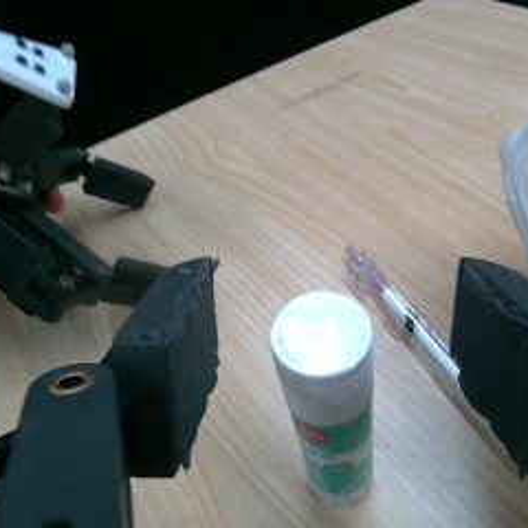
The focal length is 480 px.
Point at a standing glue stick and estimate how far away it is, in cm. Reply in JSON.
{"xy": [326, 386], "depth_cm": 11.4}
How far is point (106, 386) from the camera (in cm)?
6.6
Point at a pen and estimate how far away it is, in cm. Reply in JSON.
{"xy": [403, 317], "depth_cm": 22.4}
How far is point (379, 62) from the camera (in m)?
0.428
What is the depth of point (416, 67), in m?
0.413
